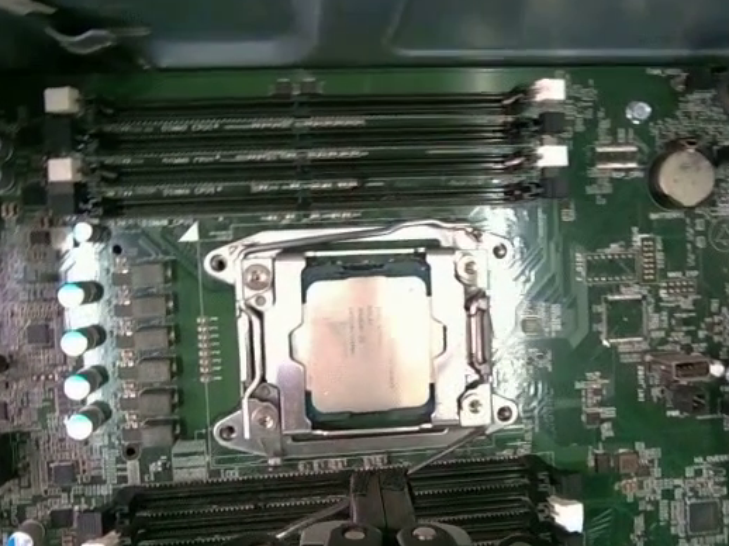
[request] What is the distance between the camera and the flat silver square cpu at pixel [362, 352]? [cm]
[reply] 18.2 cm or so.
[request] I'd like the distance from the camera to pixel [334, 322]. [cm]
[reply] Close to 18.1 cm.
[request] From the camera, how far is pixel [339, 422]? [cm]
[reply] About 18.6 cm.
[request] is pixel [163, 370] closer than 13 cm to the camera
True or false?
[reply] False.
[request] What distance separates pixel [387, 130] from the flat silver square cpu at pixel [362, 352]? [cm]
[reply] Best guess: 7.4 cm.
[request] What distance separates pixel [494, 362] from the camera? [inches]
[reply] 7.7 in.
